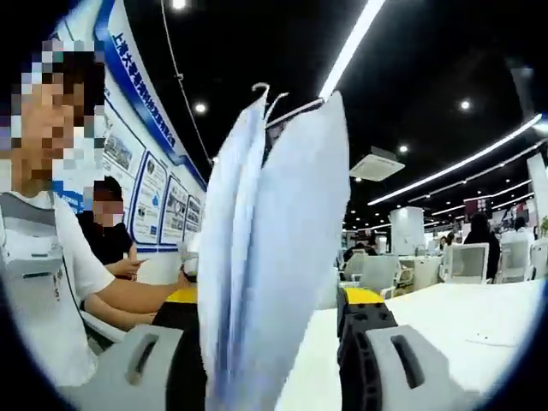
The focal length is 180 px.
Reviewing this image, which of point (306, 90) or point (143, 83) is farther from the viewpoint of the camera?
point (306, 90)

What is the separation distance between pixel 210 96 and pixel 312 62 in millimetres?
1545

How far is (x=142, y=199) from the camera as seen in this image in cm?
172.6

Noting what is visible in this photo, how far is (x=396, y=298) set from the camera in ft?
1.866

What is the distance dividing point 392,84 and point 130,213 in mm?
3544

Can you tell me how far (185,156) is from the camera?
296.2 cm

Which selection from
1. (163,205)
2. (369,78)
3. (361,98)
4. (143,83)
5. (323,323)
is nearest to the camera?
(323,323)

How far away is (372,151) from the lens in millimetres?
2646

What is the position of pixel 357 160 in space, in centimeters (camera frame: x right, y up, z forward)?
(152.8, 87.0, 298.5)

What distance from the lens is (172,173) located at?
2.536m

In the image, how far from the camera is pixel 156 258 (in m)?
2.083

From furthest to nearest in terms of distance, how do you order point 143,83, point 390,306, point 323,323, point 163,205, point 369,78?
1. point 163,205
2. point 369,78
3. point 143,83
4. point 390,306
5. point 323,323

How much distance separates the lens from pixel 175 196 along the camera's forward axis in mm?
2755

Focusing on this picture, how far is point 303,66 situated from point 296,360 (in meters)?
2.454

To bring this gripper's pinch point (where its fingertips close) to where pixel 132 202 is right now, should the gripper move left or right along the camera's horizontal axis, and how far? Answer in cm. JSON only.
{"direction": "left", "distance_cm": 154.2}

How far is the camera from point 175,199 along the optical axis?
2.784 metres

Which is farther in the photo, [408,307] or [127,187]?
[127,187]

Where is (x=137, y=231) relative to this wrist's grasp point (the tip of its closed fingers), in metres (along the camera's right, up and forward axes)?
(-1.581, -0.217, 1.495)

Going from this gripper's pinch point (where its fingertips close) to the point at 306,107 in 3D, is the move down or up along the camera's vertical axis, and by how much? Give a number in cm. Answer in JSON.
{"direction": "up", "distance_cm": 50.2}

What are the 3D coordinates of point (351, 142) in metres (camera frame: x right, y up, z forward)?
(1.426, 1.207, 2.962)

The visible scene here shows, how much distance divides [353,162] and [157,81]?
3480mm

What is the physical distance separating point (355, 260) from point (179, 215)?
10.515 ft

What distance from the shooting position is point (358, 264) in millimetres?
2630

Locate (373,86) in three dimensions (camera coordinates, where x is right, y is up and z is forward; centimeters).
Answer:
(132.4, 162.3, 171.8)

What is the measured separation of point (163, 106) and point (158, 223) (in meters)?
1.645

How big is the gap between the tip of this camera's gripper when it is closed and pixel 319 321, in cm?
42.7

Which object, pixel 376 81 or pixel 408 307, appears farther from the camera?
pixel 376 81
